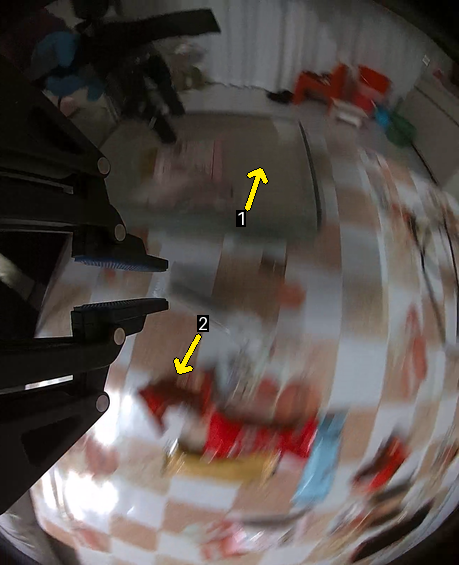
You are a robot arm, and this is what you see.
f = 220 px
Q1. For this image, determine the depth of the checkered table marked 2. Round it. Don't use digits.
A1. eighteen centimetres

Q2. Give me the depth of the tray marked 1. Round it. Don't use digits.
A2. twenty-five centimetres

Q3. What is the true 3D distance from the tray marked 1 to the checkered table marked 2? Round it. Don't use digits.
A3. twenty-five centimetres

